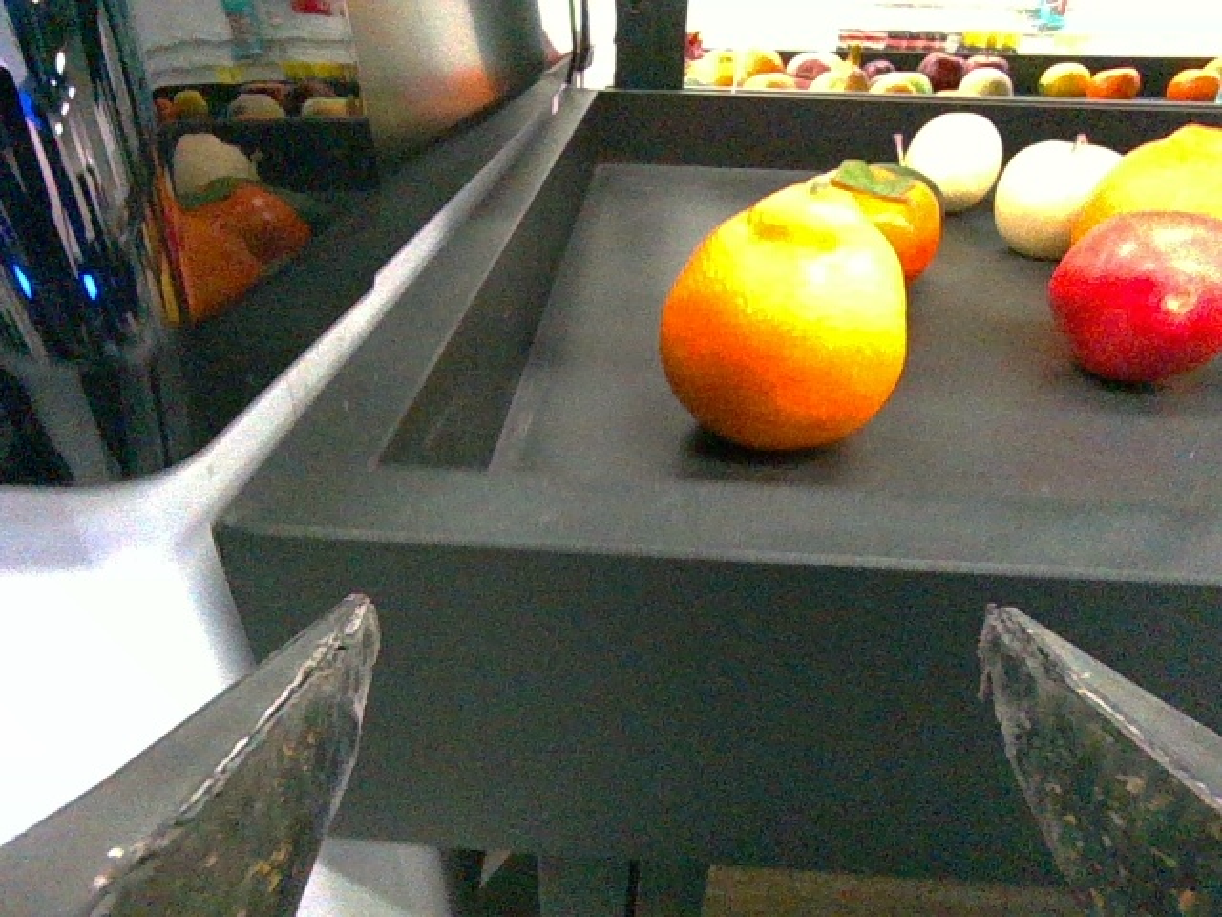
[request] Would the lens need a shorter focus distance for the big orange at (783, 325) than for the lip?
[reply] no
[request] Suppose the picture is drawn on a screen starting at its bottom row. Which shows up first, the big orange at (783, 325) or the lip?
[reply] the lip
